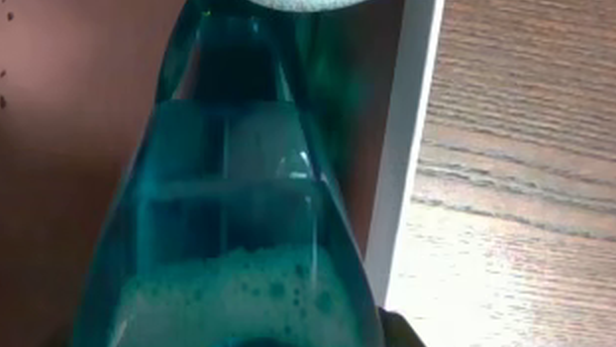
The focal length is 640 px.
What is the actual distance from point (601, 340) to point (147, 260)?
24.0 centimetres

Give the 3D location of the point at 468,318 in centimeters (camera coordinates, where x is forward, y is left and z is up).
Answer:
(25.1, -5.6, -5.2)

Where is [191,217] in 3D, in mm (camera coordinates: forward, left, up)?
(72, 13, -5)

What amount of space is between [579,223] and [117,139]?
161mm

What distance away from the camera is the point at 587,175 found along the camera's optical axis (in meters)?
0.235

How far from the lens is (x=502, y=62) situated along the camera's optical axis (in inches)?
8.33

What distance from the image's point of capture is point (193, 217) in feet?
0.235

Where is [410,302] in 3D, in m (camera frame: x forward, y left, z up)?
(0.243, -0.035, -0.045)

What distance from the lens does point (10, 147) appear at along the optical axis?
0.187m

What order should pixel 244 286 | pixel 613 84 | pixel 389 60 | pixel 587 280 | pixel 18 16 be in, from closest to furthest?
pixel 244 286
pixel 389 60
pixel 18 16
pixel 613 84
pixel 587 280

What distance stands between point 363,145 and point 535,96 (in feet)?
0.394

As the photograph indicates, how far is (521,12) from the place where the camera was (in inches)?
8.11

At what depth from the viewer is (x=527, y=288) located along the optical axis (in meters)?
0.251

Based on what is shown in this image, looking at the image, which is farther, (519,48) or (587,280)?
(587,280)

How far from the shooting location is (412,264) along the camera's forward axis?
23.7cm

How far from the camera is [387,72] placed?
11.0 cm

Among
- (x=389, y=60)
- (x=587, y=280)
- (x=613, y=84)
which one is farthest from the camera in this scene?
(x=587, y=280)

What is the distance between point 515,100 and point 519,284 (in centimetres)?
7.1

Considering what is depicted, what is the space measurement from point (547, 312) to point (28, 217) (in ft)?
0.617

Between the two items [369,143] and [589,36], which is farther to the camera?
[589,36]

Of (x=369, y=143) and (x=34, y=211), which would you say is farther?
(x=34, y=211)

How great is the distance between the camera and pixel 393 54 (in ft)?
0.356

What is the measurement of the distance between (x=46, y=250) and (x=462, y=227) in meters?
0.141
